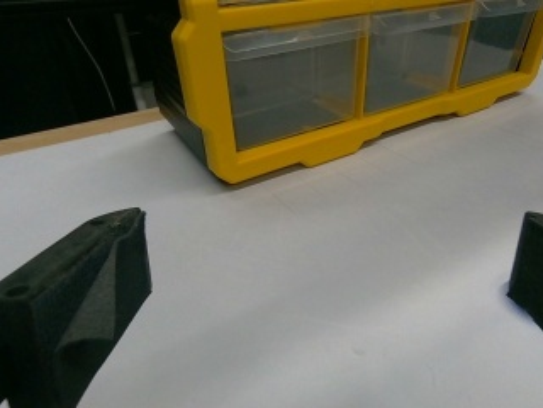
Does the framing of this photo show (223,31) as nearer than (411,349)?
No

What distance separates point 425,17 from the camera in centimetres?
28.5

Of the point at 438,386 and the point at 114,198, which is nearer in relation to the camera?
the point at 438,386

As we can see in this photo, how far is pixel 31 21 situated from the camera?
94.7 centimetres

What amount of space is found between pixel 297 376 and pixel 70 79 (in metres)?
1.548

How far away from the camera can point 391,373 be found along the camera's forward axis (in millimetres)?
153

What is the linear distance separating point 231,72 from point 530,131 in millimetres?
291

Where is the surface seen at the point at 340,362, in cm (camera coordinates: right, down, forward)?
(3.0, 6.9, 15.9)

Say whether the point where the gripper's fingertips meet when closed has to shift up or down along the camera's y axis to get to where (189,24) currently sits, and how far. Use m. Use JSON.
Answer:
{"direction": "up", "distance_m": 0.108}

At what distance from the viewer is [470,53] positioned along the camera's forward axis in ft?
1.148

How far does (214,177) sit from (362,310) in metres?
0.164

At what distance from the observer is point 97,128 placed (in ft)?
1.304

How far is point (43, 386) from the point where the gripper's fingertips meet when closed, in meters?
0.077

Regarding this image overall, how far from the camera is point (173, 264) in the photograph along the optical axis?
0.217m

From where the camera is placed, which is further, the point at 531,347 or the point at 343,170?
the point at 343,170

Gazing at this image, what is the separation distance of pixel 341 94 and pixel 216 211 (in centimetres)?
13.9

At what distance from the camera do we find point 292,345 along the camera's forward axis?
0.550 feet

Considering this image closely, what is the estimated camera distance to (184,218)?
25.5 cm

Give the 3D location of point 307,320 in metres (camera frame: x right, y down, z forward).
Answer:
(0.018, 0.057, 0.179)

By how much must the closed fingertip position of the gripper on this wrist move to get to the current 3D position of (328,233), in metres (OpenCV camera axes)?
(0.020, 0.011, 0.119)

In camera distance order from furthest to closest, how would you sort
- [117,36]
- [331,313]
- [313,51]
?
1. [117,36]
2. [313,51]
3. [331,313]

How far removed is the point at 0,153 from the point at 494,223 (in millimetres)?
422

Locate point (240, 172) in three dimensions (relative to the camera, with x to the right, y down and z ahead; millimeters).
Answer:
(-22, -23, 270)

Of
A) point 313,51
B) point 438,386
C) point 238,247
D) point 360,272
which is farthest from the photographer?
point 313,51

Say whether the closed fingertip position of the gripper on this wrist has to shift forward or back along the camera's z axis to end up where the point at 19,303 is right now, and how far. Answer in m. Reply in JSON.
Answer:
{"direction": "back", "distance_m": 0.057}

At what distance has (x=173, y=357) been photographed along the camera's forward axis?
167 mm

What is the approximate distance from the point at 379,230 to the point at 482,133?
191 mm
